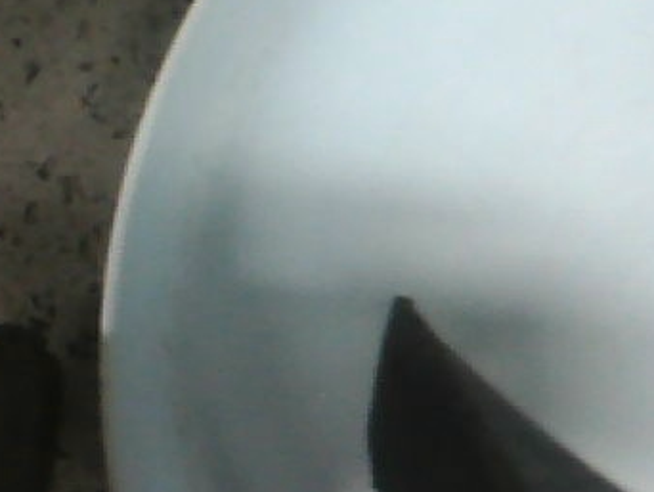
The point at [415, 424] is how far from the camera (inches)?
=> approx. 4.4 inches
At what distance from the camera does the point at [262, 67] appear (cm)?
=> approx. 12.8 centimeters
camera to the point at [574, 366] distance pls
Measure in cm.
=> approx. 15.0 centimeters
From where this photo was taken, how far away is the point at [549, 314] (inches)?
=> approx. 5.8 inches
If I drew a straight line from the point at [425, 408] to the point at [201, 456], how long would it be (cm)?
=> approx. 3.8 centimeters
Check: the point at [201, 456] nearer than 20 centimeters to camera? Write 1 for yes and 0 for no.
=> 1
